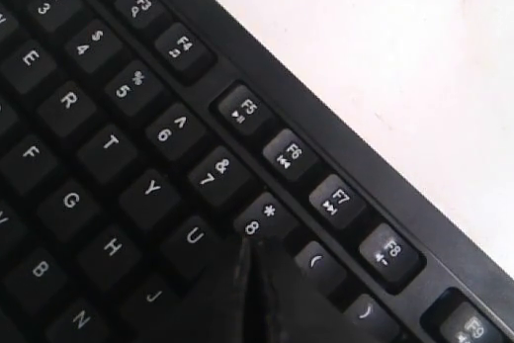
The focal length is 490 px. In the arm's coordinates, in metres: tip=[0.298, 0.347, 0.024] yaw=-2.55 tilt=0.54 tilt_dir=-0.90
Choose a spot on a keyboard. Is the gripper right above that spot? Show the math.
Keyboard: pixel (117, 130)
Spot straight below the gripper: (251, 291)
Offset right in the image: about -0.041 m
Offset up in the image: about 0.045 m
Image right, in the arm's axes = (cos(yaw), sin(yaw)) = (cos(-2.55), sin(-2.55)) = (-0.830, -0.558)
Image up, in the arm's axes = (-sin(yaw), cos(yaw)) = (0.558, -0.830)
Move = offset right * image right + offset up * image up = -0.041 * (-0.830, -0.558) + 0.045 * (0.558, -0.830) = (0.059, -0.014) m
Target = tip + move = (0.298, 0.347) + (0.059, -0.014) = (0.357, 0.333) m
Length of the move = sqrt(0.059^2 + (-0.014)^2) = 0.061 m
Lined up (within 0.02 m)? 0.061 >= 0.02, so no
